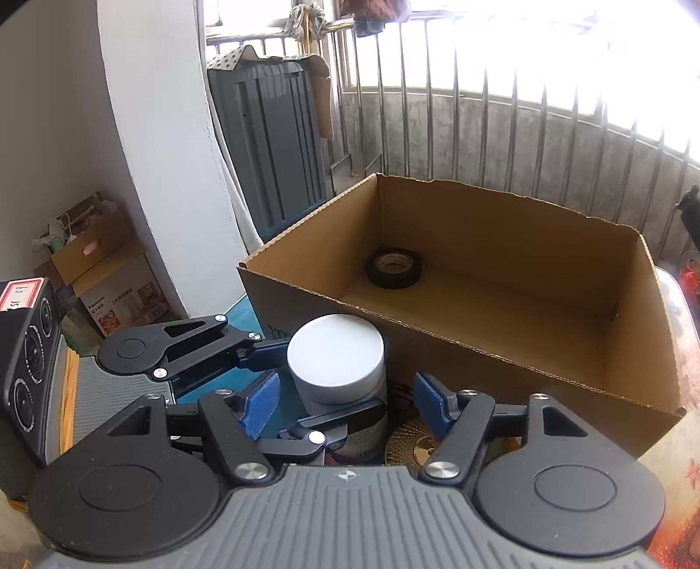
**Which way should the gripper drift, right or left, to steer clear of the cardboard box at pixel (x=530, y=295)?**
left

**If the black tape roll were picked up and set down right beside the white-capped jar, would it have moved mostly away from the camera or toward the camera?**
toward the camera

**Moving straight at a fixed speed, which of the white-capped jar or the black tape roll would take the camera more seconds to touch?**
the black tape roll

